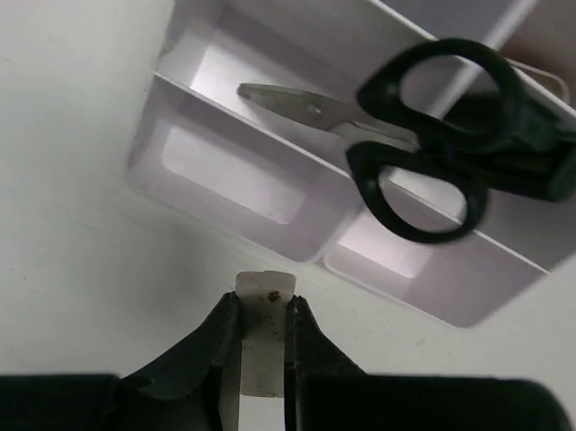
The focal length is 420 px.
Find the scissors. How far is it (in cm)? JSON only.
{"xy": [386, 133], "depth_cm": 15.0}
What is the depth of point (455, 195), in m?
0.27
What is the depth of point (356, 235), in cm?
26.9
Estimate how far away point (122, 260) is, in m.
0.26
